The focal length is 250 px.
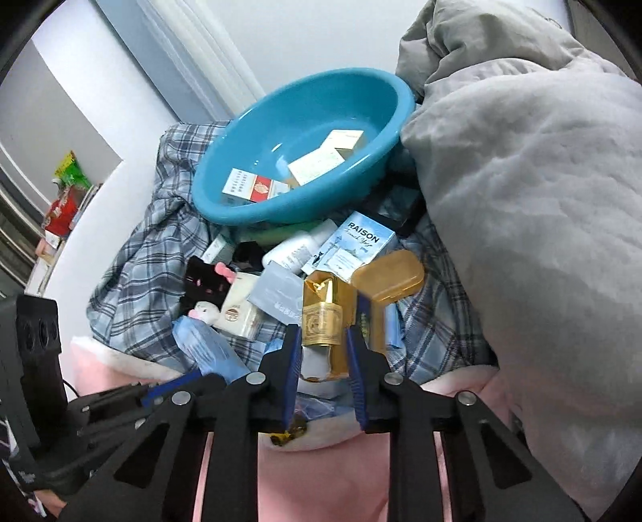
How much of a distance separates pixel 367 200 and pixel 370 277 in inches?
4.83

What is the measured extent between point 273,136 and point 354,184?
267 mm

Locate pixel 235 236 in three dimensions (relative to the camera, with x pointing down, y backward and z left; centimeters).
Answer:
(-4.7, -35.0, 12.4)

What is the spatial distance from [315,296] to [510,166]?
118mm

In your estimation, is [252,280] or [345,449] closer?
[345,449]

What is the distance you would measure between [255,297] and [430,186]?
0.589 feet

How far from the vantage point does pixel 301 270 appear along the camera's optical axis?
25.8 cm

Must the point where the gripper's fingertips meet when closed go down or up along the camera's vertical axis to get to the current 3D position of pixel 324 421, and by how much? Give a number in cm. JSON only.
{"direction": "down", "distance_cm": 8.8}

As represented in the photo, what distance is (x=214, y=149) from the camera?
0.368 meters

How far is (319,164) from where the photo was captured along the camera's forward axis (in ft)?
0.858

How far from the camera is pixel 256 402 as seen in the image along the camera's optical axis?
0.232 ft

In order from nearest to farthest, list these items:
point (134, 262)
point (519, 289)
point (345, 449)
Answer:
point (519, 289) < point (345, 449) < point (134, 262)

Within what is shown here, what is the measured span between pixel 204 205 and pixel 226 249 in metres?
0.064

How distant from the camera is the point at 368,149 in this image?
207mm

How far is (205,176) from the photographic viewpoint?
1.112 ft

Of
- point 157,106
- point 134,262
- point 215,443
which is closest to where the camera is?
point 215,443

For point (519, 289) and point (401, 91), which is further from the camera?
point (401, 91)

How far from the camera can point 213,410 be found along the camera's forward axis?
0.216ft

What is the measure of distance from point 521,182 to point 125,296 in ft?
1.267

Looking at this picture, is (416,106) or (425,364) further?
(416,106)

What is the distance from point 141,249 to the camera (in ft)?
1.032

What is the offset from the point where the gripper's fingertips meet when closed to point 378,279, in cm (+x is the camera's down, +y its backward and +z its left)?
(-2.7, -7.3, -4.8)

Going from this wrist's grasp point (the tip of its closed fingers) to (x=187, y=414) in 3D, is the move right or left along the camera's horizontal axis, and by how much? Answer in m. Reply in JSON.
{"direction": "left", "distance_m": 0.042}

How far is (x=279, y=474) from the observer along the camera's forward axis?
0.152m

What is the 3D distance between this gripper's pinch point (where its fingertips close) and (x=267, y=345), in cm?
12.8

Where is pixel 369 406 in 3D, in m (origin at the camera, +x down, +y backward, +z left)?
(0.044, -0.069, -0.016)

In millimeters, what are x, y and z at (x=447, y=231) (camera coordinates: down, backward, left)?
(-26, -153, -88)
